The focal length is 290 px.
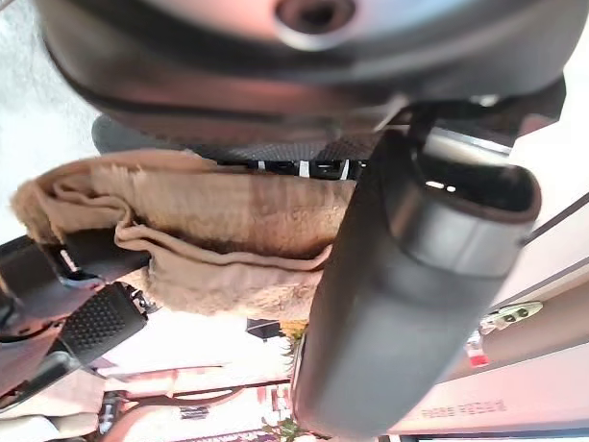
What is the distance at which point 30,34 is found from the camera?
54.6 cm

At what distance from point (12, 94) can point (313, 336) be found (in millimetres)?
852

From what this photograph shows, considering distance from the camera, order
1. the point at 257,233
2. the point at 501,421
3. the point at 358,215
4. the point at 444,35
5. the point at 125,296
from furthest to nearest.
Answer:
the point at 501,421 > the point at 125,296 > the point at 257,233 > the point at 358,215 > the point at 444,35

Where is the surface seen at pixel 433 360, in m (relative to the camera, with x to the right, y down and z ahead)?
(0.033, 0.034, 0.067)

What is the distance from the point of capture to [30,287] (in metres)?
0.115

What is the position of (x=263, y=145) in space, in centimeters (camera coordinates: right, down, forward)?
(-0.8, -1.9, 7.4)

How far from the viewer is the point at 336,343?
0.074m

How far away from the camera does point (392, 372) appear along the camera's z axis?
0.235 ft

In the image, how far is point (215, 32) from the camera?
0.046m

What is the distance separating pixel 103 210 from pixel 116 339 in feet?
0.424

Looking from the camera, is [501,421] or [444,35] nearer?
[444,35]

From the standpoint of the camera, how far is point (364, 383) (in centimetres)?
7.6

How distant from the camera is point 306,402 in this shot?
3.61 inches

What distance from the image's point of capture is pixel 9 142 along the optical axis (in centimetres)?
72.3

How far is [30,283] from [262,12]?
0.131 m

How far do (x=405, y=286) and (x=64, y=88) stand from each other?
0.805m

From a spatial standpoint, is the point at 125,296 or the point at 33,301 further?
the point at 125,296

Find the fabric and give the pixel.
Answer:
[208,222]
